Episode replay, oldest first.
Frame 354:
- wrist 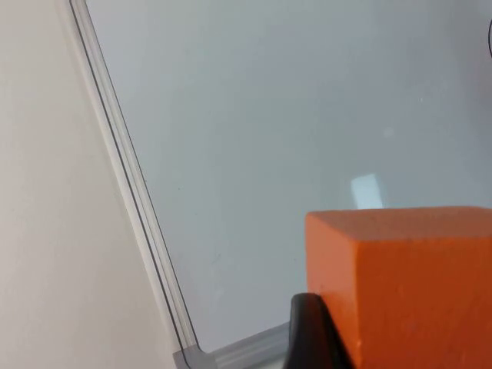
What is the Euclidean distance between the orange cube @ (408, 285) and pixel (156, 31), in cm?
31.8

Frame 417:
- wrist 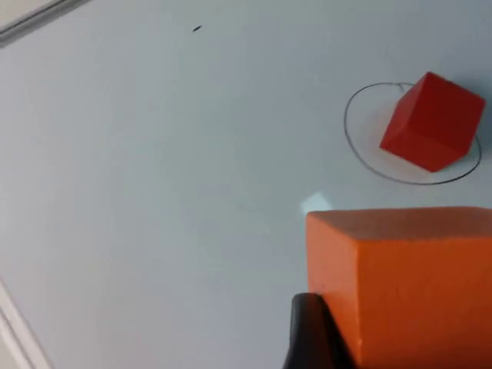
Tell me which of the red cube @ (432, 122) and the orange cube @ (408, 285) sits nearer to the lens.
orange cube

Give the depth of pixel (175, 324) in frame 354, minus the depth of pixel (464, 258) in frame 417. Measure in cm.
22.6

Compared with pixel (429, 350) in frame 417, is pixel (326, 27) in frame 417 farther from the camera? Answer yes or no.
Yes.

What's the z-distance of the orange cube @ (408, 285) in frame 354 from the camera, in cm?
9.1

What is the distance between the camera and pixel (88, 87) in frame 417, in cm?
39.3

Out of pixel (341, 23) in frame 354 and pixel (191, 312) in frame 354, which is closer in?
pixel (191, 312) in frame 354

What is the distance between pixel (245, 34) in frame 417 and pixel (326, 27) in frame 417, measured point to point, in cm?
7.3

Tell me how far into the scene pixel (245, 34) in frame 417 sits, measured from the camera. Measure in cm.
41.8

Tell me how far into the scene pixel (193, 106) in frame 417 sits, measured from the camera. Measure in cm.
39.5

